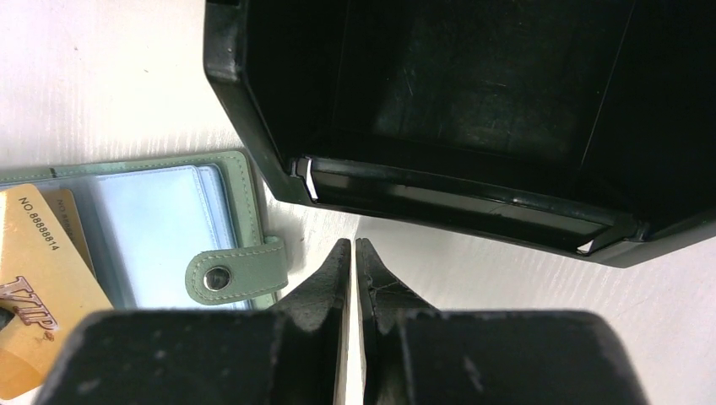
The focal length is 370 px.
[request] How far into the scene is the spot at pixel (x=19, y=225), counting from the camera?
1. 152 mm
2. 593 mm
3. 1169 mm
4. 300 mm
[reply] 1
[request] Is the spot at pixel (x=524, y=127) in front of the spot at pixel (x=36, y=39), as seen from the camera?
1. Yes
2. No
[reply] 1
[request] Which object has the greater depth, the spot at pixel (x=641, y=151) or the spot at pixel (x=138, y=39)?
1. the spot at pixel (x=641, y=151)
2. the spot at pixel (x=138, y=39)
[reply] 2
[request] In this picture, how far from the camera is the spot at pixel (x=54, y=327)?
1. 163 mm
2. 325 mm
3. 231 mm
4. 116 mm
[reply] 1
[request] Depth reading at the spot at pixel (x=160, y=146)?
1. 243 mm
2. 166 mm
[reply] 2
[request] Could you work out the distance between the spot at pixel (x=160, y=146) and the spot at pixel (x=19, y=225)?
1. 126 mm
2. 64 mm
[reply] 2
